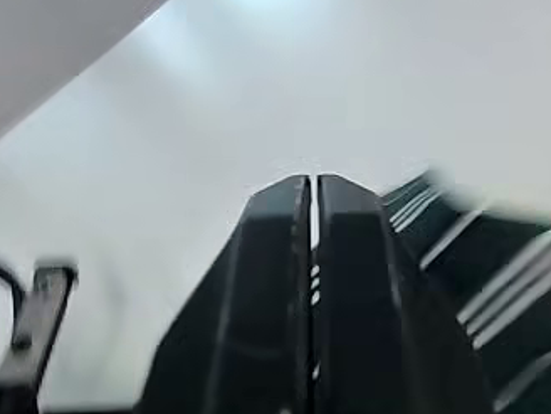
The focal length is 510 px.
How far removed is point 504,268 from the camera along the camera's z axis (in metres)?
0.164

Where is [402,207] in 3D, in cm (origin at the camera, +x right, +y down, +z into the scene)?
(5.2, 0.0, 20.7)

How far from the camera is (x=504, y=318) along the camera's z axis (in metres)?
0.154

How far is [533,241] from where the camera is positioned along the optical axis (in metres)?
0.165

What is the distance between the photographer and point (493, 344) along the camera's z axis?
0.151 m

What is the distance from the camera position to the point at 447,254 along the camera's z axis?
0.589 ft

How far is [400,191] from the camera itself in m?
0.214

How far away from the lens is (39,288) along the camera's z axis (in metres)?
0.193

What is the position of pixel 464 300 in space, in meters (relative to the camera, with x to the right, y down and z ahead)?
(0.062, 0.030, 0.165)

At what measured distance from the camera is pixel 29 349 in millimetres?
173

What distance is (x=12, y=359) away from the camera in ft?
0.555
